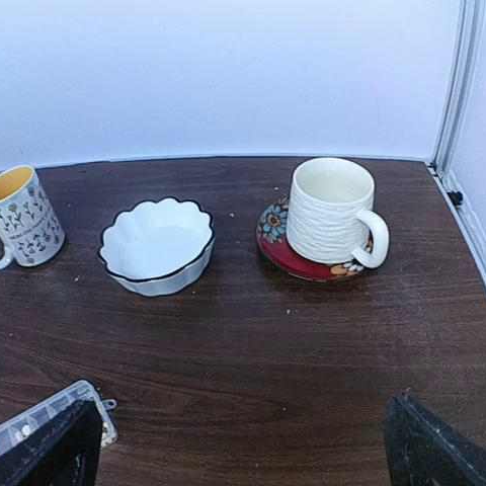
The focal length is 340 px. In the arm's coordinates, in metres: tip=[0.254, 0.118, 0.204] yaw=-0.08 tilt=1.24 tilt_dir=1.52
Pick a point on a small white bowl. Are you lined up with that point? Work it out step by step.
Small white bowl: at (156, 245)
Where the gripper would land if it went straight down: below the image
Gap right in the image ≈ -0.123 m
Gap up in the image ≈ 0.280 m
Image right, in the arm's axes = (cos(yaw), sin(yaw)) = (cos(-0.08), sin(-0.08)) = (0.997, -0.080)
Image up, in the arm's axes = (-sin(yaw), cos(yaw)) = (0.080, 0.997)
Move = gap right · image right + gap up · image up = -0.123 · (0.997, -0.080) + 0.280 · (0.080, 0.997) = (-0.100, 0.289) m
New position = tip + move = (0.254, 0.118) + (-0.100, 0.289) = (0.154, 0.407) m
Distance to move = √((-0.100)² + 0.289²) = 0.306 m
Lined up (within 0.02 m)? 0.306 ≥ 0.02, so no
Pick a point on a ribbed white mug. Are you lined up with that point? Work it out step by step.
Ribbed white mug: at (331, 218)
Where the gripper would land if it went straight down: below the image
Gap right in the image ≈ 0.083 m
Gap up in the image ≈ 0.234 m
Image right, in the arm's axes = (cos(yaw), sin(yaw)) = (cos(-0.08), sin(-0.08)) = (0.997, -0.080)
Image up, in the arm's axes = (-sin(yaw), cos(yaw)) = (0.080, 0.997)
Move = gap right · image right + gap up · image up = 0.083 · (0.997, -0.080) + 0.234 · (0.080, 0.997) = (0.101, 0.227) m
New position = tip + move = (0.254, 0.118) + (0.101, 0.227) = (0.355, 0.345) m
Distance to move = √(0.101² + 0.227²) = 0.248 m
Lined up (within 0.02 m)? 0.248 ≥ 0.02, so no
